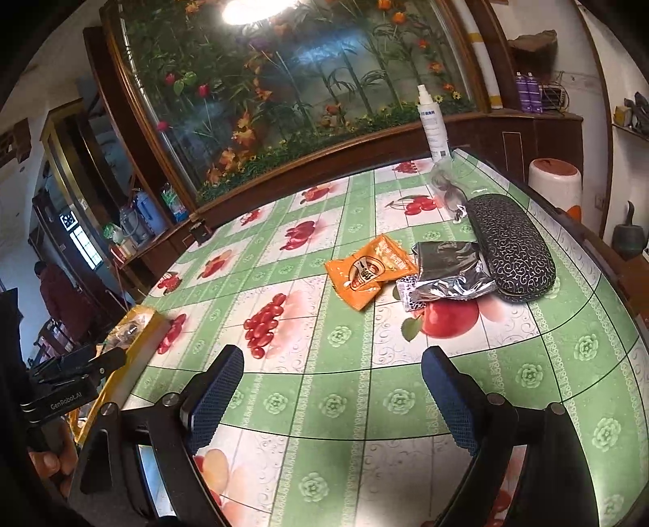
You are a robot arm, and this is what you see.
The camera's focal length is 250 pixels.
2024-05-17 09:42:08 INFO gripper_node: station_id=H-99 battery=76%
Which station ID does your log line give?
The station ID in the log line is H-99.
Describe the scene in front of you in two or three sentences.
I'm facing a table with a green and white checked covering printed with fruit, and a few items sit on it, including an orange packet, a silver foil packet, a black patterned case and a white bottle. Behind the table is a large framed panel showing plants and flowers. A person in dark red clothing is in the background on the left, and my black gripper jaws are in the foreground.
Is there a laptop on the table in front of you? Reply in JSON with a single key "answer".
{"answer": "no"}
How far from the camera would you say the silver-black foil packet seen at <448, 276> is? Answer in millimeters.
195 mm
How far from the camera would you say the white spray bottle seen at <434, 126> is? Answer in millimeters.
396 mm
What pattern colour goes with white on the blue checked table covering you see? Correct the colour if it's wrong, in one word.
Green
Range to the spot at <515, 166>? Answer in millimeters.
935 mm
